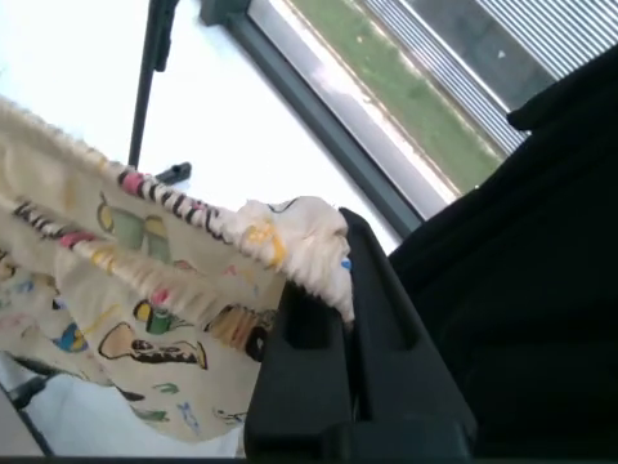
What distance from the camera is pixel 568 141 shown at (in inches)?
23.13

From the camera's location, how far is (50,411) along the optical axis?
2.791 ft

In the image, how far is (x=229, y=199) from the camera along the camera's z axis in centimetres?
135.9

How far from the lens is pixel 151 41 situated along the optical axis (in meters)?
0.60

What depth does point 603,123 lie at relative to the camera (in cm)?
55.9

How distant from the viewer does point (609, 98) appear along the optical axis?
0.56 meters

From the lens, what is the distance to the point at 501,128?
130.0 cm
